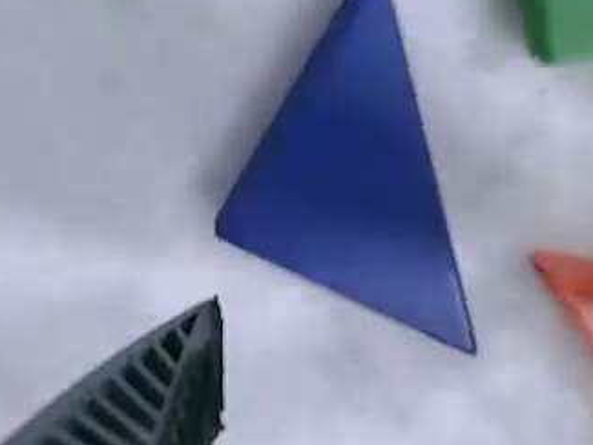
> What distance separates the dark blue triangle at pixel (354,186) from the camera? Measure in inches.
5.0 inches
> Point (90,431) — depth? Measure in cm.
9.6 centimeters
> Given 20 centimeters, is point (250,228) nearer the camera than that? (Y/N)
Y
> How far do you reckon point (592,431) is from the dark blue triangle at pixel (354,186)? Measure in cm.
6.6 centimeters
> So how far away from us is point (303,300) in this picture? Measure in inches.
5.5 inches
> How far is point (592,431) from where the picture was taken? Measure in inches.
5.9 inches
